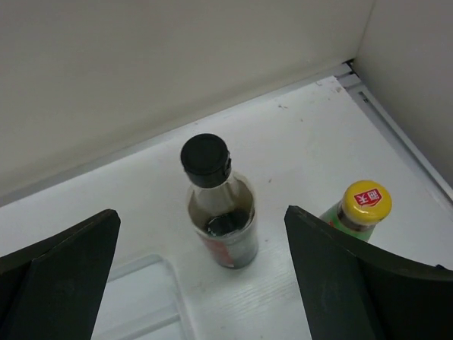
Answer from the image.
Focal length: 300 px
Measured at the fingertips, my distance to the small yellow-labelled bottle is 136 millimeters.
